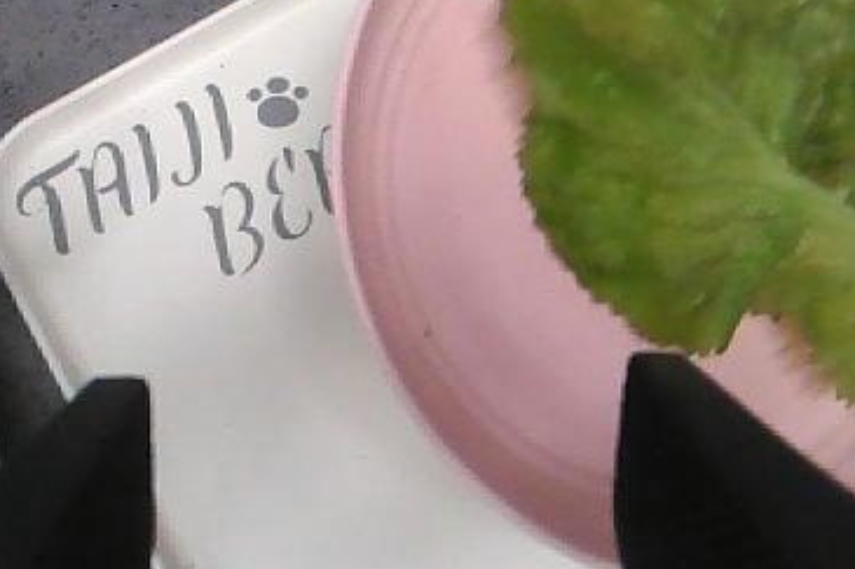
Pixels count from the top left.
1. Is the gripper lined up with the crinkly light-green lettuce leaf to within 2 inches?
No.
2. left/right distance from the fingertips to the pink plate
Close to 1.4 inches right.
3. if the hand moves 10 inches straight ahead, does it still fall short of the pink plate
No.
